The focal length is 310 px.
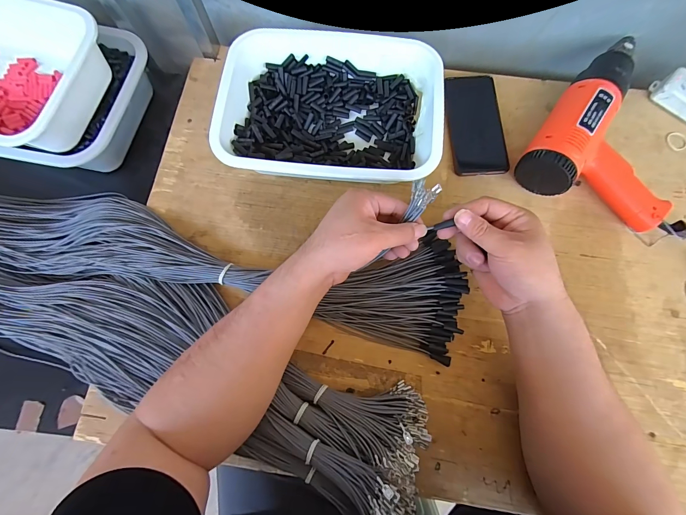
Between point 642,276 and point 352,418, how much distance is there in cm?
42.1

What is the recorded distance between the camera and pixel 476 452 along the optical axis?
36.3 cm

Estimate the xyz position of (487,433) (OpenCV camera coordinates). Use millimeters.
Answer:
(174, 212, 368)

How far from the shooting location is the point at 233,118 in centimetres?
41.5

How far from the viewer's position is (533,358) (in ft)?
1.04

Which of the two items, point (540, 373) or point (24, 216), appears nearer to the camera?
point (540, 373)

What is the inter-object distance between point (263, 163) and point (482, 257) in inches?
11.37

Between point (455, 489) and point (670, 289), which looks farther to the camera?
point (670, 289)

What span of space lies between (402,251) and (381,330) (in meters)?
0.11

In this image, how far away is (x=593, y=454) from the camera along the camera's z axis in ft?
0.93

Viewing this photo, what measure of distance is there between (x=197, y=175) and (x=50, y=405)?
1.222 ft

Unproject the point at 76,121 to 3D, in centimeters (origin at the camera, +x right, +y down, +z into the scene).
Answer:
(-37.4, -19.1, 43.0)

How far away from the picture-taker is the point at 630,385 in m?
0.38

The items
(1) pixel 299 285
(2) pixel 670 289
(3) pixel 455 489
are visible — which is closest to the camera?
(1) pixel 299 285

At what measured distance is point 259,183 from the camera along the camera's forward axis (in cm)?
45.1

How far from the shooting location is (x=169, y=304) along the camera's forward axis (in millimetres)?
386

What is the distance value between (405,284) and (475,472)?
233 mm

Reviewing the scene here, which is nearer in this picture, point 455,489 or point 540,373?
point 540,373

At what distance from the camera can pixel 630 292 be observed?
403 millimetres

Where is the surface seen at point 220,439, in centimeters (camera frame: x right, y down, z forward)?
(-11.7, 17.4, 29.2)

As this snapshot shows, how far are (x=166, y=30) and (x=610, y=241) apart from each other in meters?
0.80

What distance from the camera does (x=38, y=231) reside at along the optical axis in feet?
1.47

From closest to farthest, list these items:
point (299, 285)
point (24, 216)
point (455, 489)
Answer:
point (299, 285)
point (455, 489)
point (24, 216)
